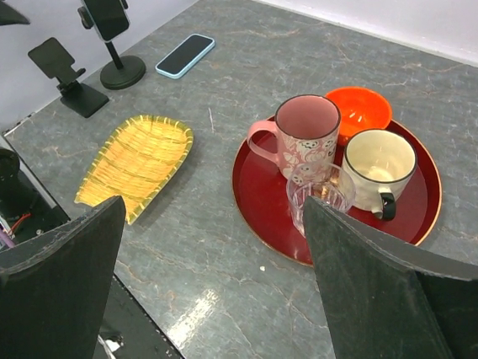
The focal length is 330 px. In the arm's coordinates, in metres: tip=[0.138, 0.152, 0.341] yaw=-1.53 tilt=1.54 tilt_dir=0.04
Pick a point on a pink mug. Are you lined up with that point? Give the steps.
Pink mug: at (305, 126)
Where the gripper would land, going straight down: (266, 338)
Error right in the image ≈ 0.088 m
Error up in the image ≈ 0.244 m
Image right, in the arm's axes = (cos(yaw), sin(yaw)) = (cos(-1.53), sin(-1.53)) = (0.041, -0.999)
Image up, in the arm's axes = (-sin(yaw), cos(yaw)) = (0.999, 0.041)
Move = error right × image right + error up × image up = 0.088 × (0.041, -0.999) + 0.244 × (0.999, 0.041) = (0.247, -0.078) m
Target = tip + move = (0.138, 0.152) + (0.247, -0.078) = (0.385, 0.074) m
Distance to move = √(0.247² + (-0.078)²) = 0.259 m
Lined up (within 0.02 m)? 0.259 ≥ 0.02, so no
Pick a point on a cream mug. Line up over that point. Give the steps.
Cream mug: at (380, 160)
Where the gripper would land, going straight down: (266, 338)
Error right in the image ≈ 0.191 m
Error up in the image ≈ 0.213 m
Image right, in the arm's axes = (cos(yaw), sin(yaw)) = (cos(-1.53), sin(-1.53)) = (0.041, -0.999)
Image up, in the arm's axes = (-sin(yaw), cos(yaw)) = (0.999, 0.041)
Move = error right × image right + error up × image up = 0.191 × (0.041, -0.999) + 0.213 × (0.999, 0.041) = (0.221, -0.182) m
Target = tip + move = (0.138, 0.152) + (0.221, -0.182) = (0.359, -0.030) m
Distance to move = √(0.221² + (-0.182)²) = 0.286 m
Lined up before moving (within 0.02 m)? 0.286 ≥ 0.02, so no
